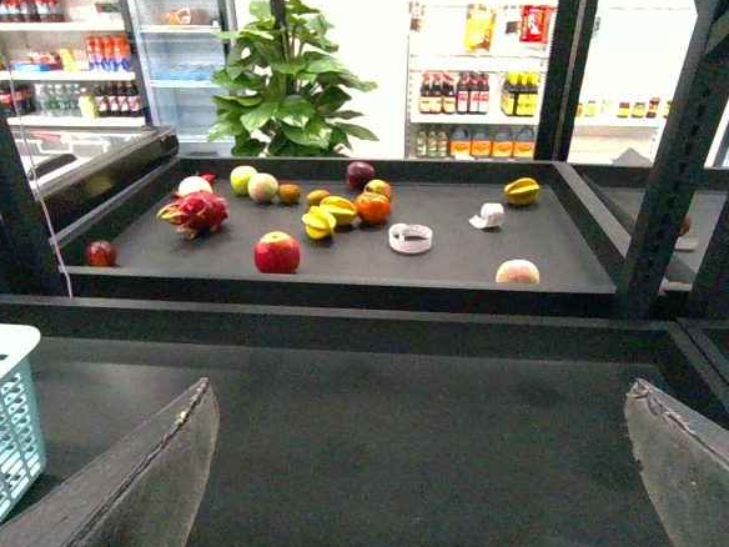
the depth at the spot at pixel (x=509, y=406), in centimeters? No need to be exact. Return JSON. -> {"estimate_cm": 73}
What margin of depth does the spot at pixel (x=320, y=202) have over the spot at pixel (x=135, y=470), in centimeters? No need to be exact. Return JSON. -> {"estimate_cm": 126}
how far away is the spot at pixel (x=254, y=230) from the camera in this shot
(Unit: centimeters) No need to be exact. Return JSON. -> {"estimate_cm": 126}
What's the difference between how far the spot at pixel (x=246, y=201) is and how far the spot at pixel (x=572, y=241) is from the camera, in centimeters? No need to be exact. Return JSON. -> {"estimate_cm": 22}
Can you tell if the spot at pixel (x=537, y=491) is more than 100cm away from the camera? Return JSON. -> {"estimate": false}
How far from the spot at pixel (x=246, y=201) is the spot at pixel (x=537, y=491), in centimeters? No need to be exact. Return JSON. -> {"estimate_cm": 109}
